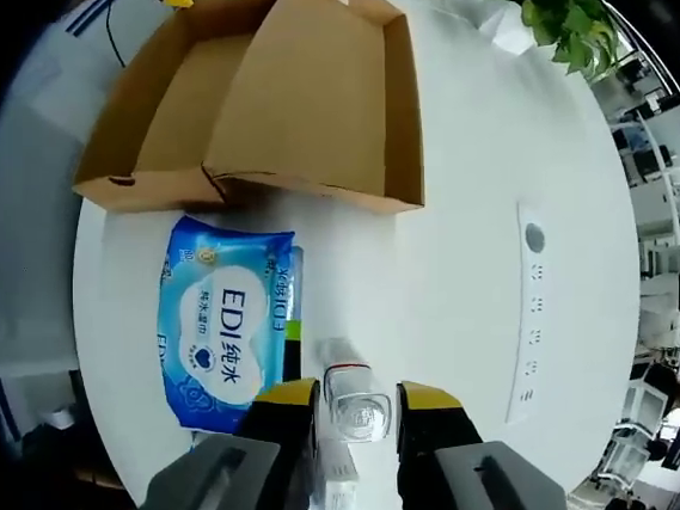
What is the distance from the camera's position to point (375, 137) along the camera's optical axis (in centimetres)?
22.3

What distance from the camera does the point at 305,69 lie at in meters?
0.173

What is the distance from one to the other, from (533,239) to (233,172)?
1.094 feet

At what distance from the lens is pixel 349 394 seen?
0.312ft

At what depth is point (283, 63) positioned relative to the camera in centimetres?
15.9

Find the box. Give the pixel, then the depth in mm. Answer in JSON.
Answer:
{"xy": [312, 99], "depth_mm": 178}

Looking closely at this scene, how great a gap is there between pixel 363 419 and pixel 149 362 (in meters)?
0.231

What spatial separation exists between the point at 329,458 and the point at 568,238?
424mm

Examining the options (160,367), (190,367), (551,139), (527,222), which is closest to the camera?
(190,367)

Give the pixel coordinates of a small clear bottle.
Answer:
(357,407)

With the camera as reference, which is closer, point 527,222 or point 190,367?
point 190,367

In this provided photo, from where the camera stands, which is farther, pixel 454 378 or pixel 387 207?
pixel 454 378

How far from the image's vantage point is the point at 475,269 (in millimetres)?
238

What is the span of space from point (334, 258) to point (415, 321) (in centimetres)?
9.6

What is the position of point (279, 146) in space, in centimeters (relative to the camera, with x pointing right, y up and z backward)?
(-4.3, 7.5, -15.9)

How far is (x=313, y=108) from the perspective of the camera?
17.9cm

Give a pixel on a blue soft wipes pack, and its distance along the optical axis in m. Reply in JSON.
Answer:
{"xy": [219, 327], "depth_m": 0.170}

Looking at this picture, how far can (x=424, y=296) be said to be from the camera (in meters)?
0.228

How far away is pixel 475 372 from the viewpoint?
0.740 ft

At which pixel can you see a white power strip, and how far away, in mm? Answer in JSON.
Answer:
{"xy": [530, 314], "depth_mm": 242}

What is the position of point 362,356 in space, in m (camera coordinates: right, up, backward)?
(0.020, -0.092, -0.214)
